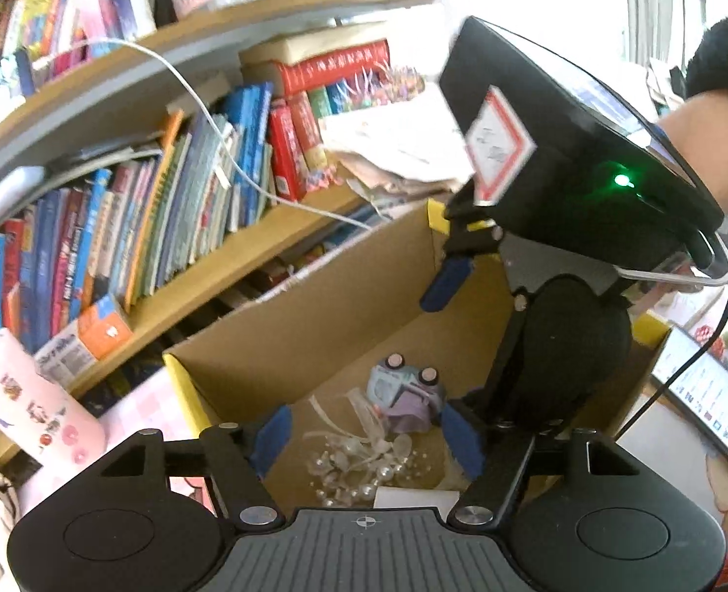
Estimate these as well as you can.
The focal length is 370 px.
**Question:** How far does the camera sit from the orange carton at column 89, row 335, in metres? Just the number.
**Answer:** 0.334

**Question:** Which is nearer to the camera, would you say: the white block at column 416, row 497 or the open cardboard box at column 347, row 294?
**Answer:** white block

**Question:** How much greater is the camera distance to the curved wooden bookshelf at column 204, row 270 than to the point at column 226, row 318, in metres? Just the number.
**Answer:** 0.205

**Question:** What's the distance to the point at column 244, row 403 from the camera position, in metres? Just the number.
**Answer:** 0.276

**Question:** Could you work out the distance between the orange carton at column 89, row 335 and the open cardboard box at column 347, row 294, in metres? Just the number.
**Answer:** 0.307

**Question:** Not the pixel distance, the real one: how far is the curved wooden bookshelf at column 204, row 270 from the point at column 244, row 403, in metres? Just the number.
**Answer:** 0.231

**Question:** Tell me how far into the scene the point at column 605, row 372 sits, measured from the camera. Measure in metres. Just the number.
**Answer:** 0.103

